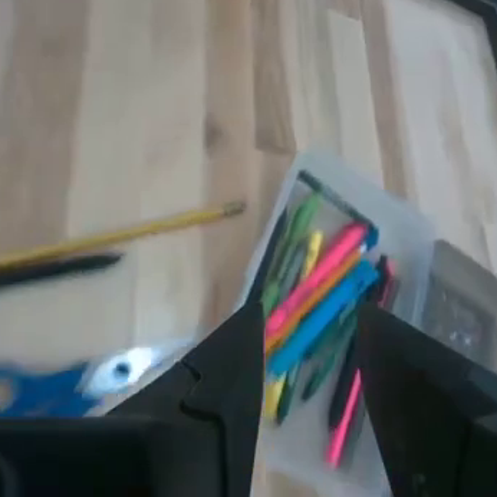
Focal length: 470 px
Operator: Given that the scissors at 59,395 won't move, must the yellow pencil at 194,217 go left or right to reach it?
Robot: left
Operator: is the yellow pencil at 194,217 down or up from the scissors at 59,395 in the frame
Robot: up
Operator: Would the fingertips undershoot the scissors at 59,395 if the gripper advanced 200 mm? Reply YES or NO.
Robot: NO
